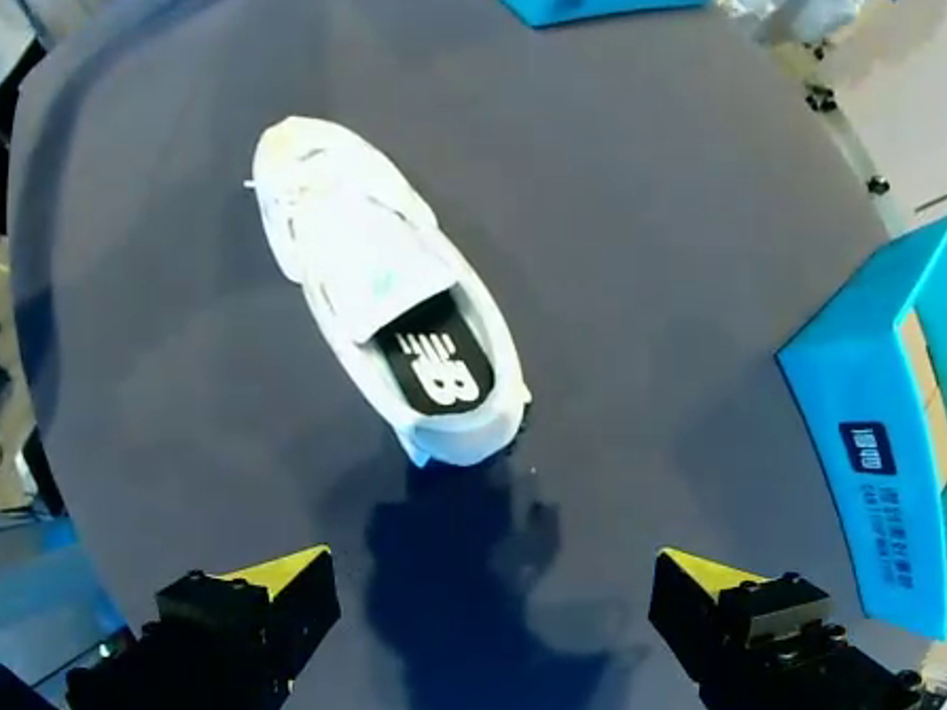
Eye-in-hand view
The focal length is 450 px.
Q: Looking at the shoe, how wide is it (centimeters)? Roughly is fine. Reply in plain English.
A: I'd say 9 centimeters.
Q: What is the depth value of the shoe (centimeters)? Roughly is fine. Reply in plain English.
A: It's 22 centimeters away.
